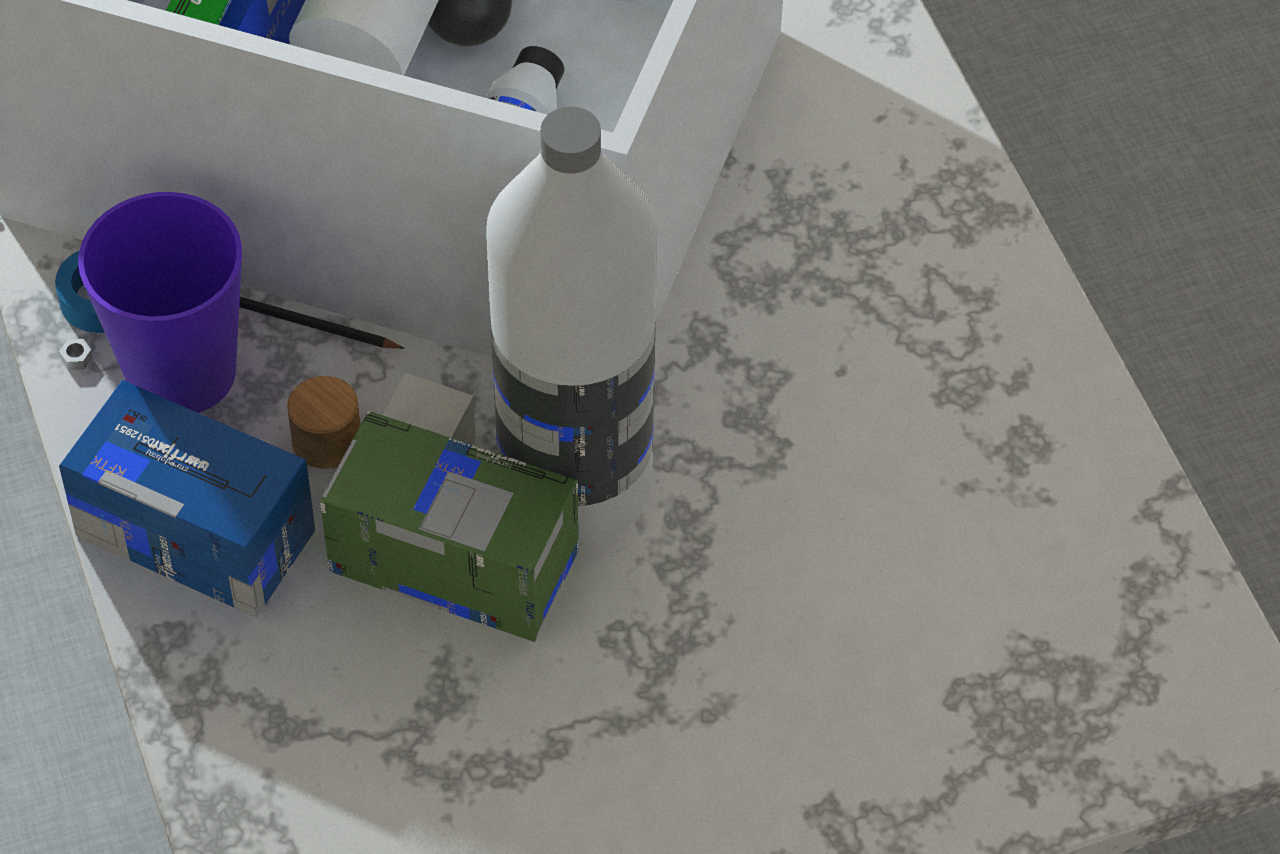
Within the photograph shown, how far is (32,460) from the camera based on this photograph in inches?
118.45

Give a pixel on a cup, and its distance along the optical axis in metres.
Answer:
(165, 277), 1.891 metres

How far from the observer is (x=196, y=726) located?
1776 mm

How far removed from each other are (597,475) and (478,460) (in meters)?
0.066

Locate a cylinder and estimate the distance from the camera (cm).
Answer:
[323, 420], 184.6 cm

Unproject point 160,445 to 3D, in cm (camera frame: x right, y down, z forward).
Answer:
(-26.3, 1.0, 179.3)

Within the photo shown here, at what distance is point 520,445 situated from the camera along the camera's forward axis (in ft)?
5.847

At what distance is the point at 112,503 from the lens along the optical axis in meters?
1.790

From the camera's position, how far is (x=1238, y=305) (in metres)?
3.123

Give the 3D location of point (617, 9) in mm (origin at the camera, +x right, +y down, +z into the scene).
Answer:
(-14, -265, 2072)

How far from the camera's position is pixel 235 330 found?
6.107 ft

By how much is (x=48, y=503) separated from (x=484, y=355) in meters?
1.158

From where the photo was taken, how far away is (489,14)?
201.6 cm

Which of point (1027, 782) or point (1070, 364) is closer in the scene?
point (1027, 782)

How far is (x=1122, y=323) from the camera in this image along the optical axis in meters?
3.109

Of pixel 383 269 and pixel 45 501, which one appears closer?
pixel 383 269

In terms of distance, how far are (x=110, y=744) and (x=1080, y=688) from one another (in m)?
1.266

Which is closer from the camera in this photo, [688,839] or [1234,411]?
[688,839]

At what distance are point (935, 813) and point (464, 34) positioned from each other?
590mm
